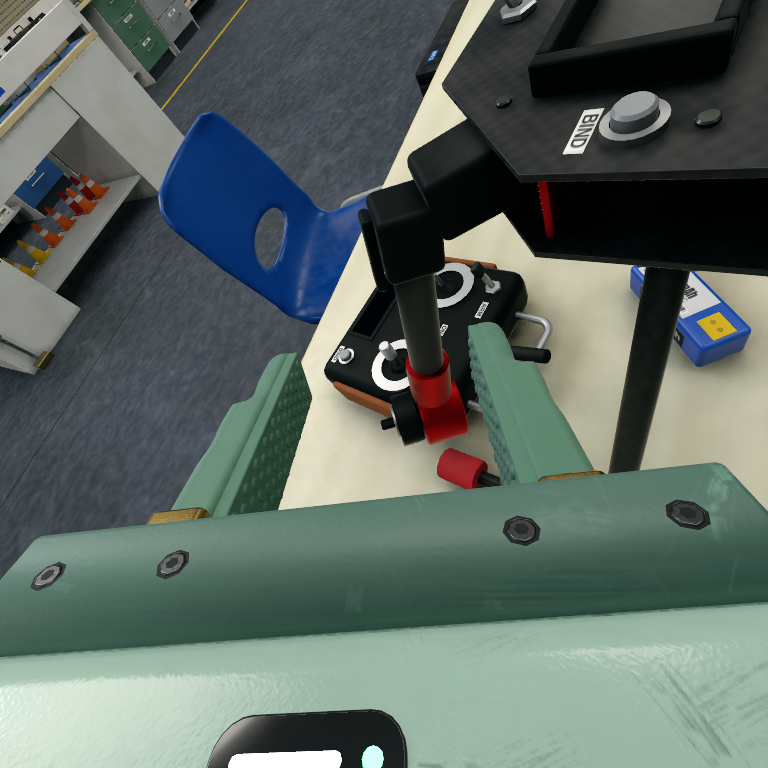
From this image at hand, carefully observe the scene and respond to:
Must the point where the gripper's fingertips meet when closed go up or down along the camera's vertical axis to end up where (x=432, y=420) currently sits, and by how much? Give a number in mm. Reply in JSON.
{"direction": "down", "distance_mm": 32}

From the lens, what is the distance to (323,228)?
1.220 meters

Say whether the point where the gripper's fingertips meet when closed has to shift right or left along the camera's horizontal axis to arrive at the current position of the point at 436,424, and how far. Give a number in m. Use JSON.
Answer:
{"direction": "right", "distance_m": 0.035}

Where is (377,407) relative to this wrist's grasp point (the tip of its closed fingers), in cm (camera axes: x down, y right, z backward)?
(3.0, -0.7, -26.1)

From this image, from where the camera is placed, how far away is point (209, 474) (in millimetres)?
100

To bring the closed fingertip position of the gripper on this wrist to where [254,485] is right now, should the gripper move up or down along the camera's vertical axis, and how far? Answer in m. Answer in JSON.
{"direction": "down", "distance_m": 0.031}

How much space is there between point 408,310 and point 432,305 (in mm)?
13

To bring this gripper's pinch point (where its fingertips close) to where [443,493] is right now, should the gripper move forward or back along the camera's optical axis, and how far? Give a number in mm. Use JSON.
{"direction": "back", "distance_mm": 87}

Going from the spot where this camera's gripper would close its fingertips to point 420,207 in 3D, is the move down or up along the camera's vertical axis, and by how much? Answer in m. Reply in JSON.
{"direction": "up", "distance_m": 0.064}

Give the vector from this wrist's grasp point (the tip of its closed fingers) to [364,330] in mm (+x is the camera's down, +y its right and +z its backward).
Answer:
(-48, -21, -292)

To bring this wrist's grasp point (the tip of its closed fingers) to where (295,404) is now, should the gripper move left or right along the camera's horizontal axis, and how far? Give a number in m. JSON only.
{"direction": "left", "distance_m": 0.030}

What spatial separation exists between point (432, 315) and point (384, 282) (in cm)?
3.5

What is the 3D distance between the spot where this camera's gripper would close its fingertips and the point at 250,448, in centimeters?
6.1

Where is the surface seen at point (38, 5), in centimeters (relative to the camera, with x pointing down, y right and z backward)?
(-387.8, -354.0, -440.0)

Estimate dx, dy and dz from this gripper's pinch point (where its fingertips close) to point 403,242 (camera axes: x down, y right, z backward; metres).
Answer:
(-0.052, 0.007, -0.026)

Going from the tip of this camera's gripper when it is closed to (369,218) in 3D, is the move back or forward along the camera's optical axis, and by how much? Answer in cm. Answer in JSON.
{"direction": "forward", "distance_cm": 2.6}

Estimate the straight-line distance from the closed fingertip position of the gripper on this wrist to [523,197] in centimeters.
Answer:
9.1

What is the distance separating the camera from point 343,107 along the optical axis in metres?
2.530

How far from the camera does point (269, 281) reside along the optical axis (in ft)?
3.428

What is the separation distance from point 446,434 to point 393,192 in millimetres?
172
